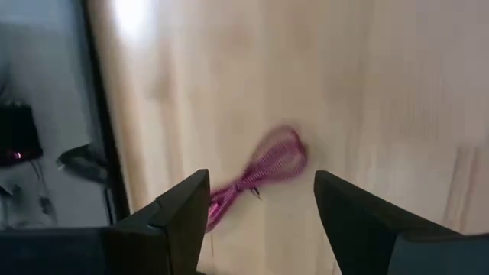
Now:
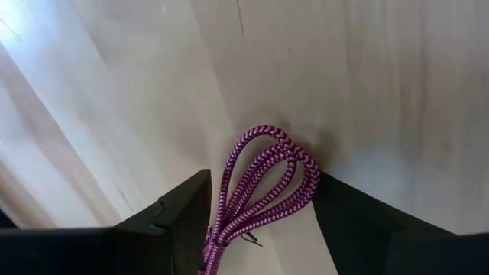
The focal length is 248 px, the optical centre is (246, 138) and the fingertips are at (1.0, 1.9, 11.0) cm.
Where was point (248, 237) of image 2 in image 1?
[254, 192]
